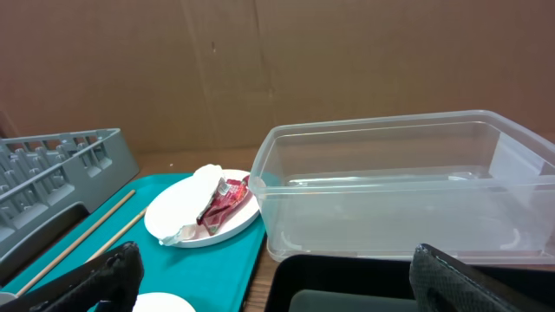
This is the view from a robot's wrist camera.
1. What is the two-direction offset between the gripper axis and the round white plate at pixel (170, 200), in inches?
left 6.7, down 7.3
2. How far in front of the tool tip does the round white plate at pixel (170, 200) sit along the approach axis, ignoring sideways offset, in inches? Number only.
12.2
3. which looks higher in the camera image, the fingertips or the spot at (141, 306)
the fingertips
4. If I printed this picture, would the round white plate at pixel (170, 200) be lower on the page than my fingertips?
no
